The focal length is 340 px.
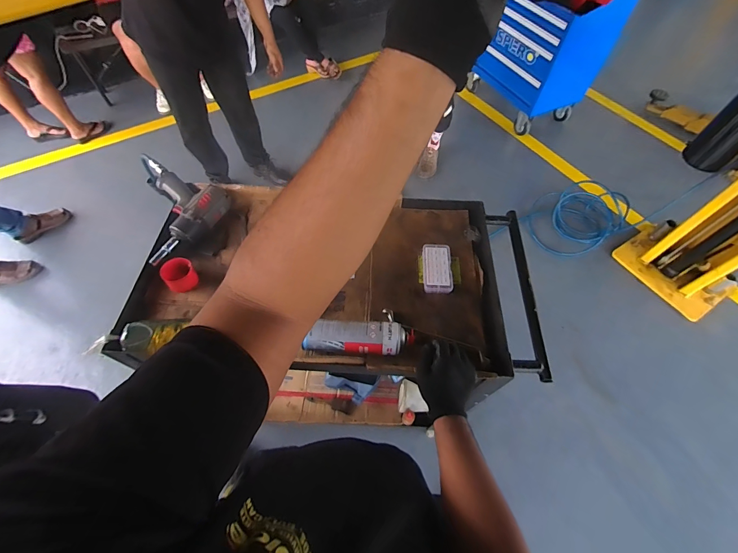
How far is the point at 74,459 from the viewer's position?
19.0cm

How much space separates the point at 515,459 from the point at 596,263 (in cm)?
104.4

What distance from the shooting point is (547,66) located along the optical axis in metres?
2.017

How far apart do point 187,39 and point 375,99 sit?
1.713 m

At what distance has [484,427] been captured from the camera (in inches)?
65.40

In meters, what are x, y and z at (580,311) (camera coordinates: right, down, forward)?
(1.029, 0.172, 1.643)

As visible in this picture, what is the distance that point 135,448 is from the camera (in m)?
0.202

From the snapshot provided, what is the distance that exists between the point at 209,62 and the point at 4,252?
159.7cm

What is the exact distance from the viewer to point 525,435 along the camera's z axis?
160.5 cm

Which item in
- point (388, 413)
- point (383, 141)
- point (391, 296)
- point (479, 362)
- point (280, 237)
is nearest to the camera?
point (383, 141)

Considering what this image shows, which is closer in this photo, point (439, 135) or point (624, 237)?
point (624, 237)

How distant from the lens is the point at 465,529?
422mm

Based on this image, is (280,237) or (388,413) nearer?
(280,237)

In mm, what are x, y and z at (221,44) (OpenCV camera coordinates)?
(-676, -1063, 1546)

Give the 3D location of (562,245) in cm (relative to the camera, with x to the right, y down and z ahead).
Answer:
(106.1, -17.2, 185.3)

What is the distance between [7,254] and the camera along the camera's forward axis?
1.930 metres

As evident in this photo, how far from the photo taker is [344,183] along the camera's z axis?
24.1cm

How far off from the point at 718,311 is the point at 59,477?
2392 millimetres

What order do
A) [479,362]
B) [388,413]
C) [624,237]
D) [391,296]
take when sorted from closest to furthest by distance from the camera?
[479,362]
[391,296]
[388,413]
[624,237]

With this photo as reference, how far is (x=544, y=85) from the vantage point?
2.101 m

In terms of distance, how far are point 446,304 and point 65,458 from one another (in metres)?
0.687

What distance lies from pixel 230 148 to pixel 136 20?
0.832 meters
